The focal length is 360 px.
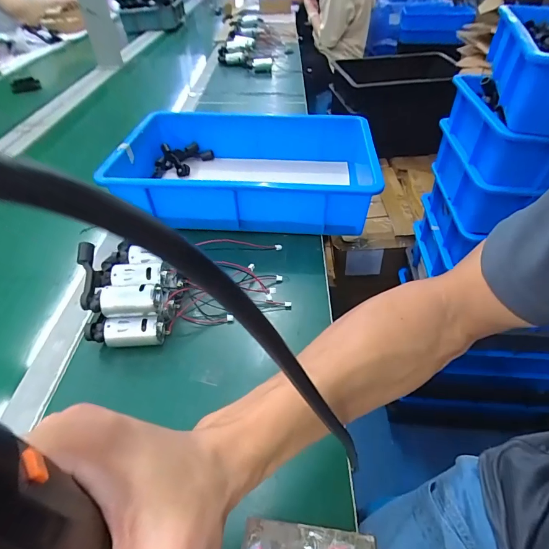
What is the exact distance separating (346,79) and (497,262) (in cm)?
110.7

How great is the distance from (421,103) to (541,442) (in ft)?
3.520

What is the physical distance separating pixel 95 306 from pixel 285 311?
218 millimetres

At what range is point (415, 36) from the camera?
2.331 metres

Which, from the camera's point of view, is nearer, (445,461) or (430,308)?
(430,308)

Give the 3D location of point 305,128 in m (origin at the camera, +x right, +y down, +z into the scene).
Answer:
(0.059, -0.280, 0.690)

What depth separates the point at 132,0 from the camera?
1.618 metres

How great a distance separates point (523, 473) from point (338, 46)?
1.976 metres

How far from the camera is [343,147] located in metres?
0.716

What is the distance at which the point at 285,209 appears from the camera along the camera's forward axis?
52.3 cm

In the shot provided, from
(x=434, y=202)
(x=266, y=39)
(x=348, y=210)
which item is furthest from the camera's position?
(x=266, y=39)

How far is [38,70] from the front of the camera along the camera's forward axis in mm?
1622

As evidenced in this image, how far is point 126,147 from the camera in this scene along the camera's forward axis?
1.915 feet

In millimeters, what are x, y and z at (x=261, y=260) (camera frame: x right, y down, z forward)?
(-18, -19, 498)

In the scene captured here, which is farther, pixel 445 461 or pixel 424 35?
pixel 424 35

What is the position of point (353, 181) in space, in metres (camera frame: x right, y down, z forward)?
(0.154, -0.182, 0.702)

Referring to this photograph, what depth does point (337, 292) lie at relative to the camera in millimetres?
1115

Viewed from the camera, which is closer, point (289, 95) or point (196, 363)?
point (196, 363)

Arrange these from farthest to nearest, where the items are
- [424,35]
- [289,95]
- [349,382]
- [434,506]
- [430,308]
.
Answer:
[424,35] → [289,95] → [434,506] → [430,308] → [349,382]

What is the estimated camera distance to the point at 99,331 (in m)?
0.403

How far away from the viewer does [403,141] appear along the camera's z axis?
4.247ft

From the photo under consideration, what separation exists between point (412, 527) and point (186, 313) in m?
0.343

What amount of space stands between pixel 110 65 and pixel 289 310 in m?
1.238
